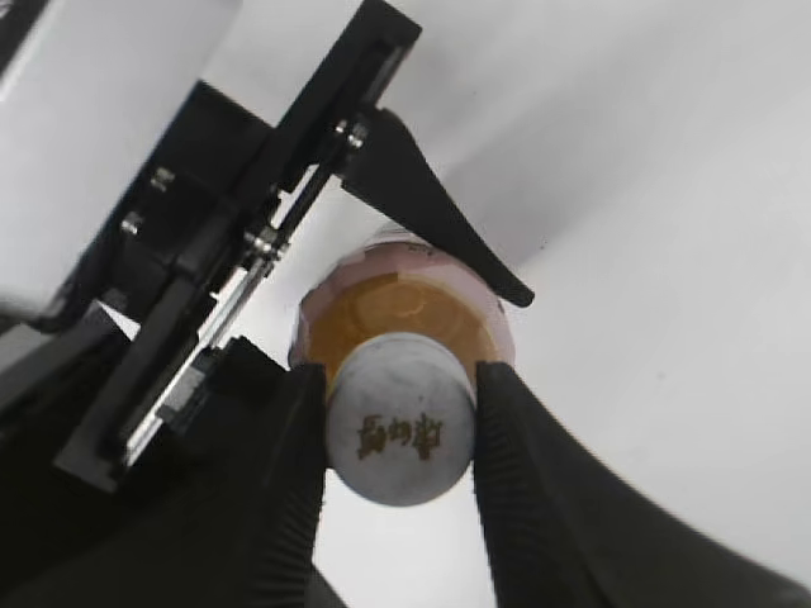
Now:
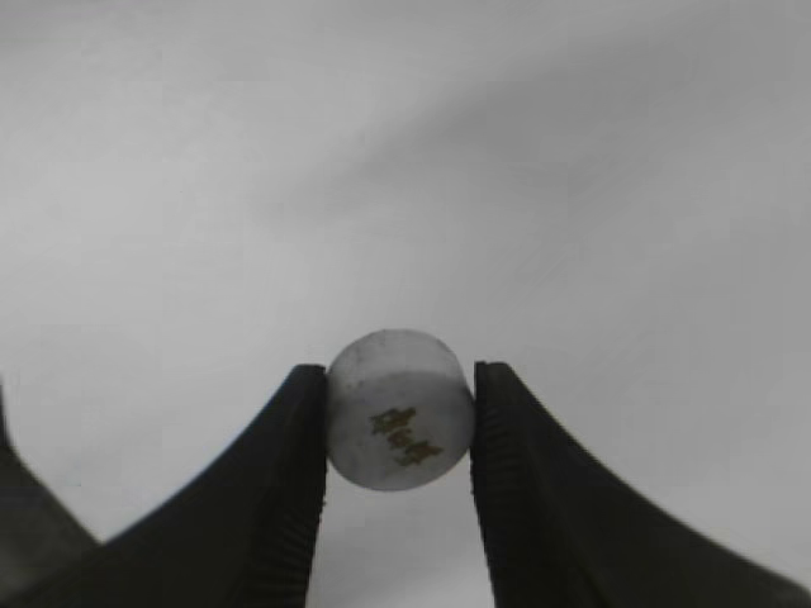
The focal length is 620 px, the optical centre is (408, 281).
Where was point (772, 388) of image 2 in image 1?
out of view
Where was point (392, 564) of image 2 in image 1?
out of view
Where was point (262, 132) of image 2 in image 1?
hidden
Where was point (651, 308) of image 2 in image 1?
out of view
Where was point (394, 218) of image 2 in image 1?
[666, 468]
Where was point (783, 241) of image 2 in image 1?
out of view
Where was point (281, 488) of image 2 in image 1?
on the gripper
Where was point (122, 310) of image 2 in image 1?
[454, 576]
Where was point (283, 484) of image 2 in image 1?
on the gripper
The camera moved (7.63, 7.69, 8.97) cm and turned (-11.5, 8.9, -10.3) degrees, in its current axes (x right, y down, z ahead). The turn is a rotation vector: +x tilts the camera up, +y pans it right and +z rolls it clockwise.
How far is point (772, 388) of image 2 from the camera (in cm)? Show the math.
In image 1: out of view, so can't triangulate
Depth by eye ≈ 31.5 cm
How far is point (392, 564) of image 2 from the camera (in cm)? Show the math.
In image 1: out of view, so can't triangulate
Depth by eye ≈ 33.9 cm
